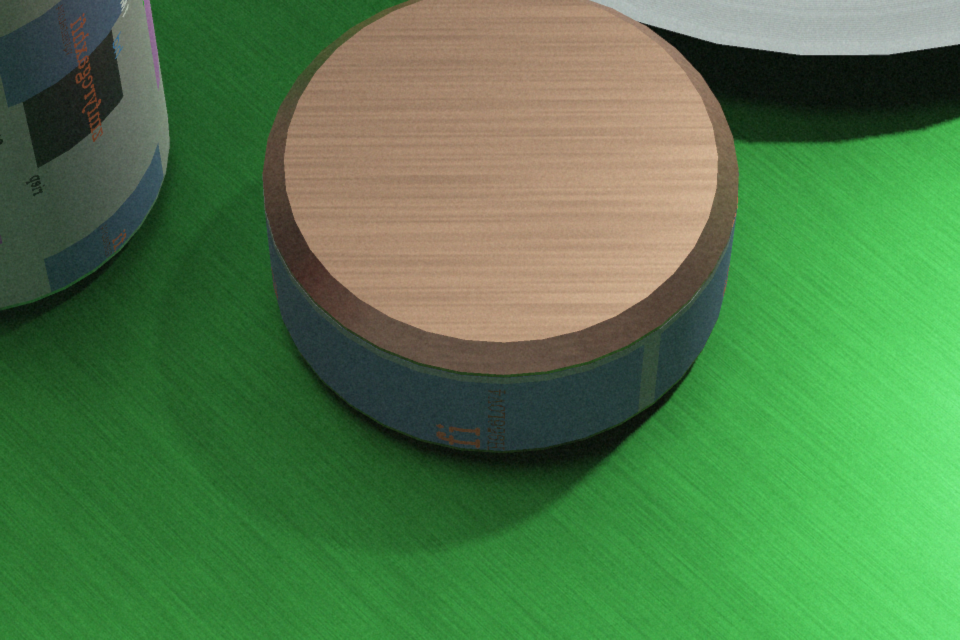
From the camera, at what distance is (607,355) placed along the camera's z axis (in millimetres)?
481

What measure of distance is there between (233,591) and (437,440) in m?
0.04

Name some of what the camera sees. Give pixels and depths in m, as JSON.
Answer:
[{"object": "can", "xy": [500, 219], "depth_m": 0.491}]

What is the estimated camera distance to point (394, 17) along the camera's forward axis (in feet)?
1.69

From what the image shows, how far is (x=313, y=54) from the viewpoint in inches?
21.83

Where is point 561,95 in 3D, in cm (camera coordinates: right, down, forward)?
(1.5, -4.0, 50.5)

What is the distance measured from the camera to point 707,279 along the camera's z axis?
490 millimetres

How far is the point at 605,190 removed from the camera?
494mm

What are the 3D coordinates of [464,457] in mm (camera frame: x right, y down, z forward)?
(-3, 25, 506)

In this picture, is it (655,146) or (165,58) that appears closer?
(655,146)

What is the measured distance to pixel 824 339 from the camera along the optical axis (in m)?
0.52

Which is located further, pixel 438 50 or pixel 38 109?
pixel 438 50

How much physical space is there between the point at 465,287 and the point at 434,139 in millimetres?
32

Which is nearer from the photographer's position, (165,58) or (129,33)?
(129,33)

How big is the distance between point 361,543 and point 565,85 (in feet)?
0.30

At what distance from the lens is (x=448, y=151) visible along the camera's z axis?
49.9cm

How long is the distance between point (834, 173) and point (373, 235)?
0.10 meters

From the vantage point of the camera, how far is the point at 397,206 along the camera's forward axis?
19.38 inches
